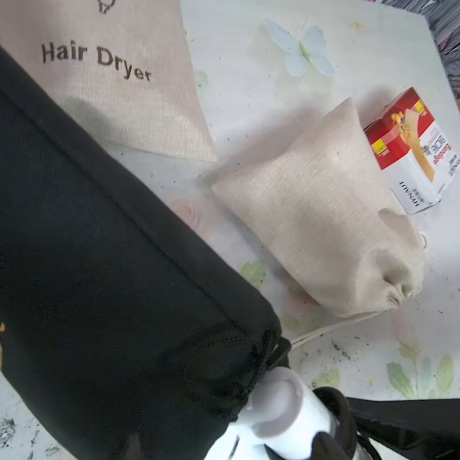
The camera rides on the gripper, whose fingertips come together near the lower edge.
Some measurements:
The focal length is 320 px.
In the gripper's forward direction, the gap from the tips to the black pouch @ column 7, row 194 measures 7.1 cm.
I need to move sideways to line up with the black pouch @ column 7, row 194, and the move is 9.3 cm to the left.
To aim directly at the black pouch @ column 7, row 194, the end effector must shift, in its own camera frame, up.
